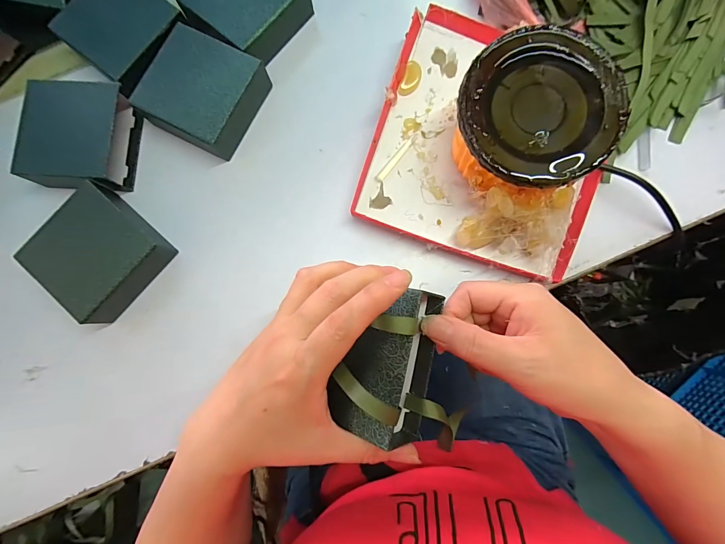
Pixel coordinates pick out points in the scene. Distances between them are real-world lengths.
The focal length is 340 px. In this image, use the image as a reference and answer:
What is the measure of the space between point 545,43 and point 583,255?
7.03 inches

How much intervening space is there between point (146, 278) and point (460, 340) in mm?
280

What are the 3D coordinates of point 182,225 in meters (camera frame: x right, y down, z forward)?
(-0.177, -0.046, 0.337)

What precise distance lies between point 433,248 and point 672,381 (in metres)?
0.736

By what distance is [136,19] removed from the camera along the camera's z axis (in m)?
0.322

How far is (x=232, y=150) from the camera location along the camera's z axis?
33.6 centimetres

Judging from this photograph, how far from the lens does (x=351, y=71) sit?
34.7 centimetres

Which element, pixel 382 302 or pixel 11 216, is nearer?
pixel 382 302

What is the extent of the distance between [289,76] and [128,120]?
167mm

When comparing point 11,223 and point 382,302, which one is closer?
point 382,302

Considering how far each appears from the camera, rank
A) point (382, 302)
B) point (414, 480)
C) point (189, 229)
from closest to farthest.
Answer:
point (382, 302) < point (414, 480) < point (189, 229)

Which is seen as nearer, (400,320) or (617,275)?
(400,320)

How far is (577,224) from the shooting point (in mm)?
302

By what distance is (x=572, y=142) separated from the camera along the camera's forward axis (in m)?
0.248

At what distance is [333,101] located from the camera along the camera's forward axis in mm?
343

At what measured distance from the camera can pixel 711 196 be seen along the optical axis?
314 millimetres

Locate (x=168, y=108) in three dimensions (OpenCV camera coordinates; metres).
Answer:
(-0.172, -0.145, 0.305)

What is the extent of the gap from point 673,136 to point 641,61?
0.246 ft

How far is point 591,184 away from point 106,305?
17.41 inches

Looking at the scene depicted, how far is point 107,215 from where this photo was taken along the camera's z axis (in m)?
0.294

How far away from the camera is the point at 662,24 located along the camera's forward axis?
0.319 m

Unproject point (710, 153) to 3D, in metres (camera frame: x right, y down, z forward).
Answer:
(0.323, -0.110, 0.318)

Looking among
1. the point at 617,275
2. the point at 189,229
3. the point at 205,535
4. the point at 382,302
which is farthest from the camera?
the point at 617,275
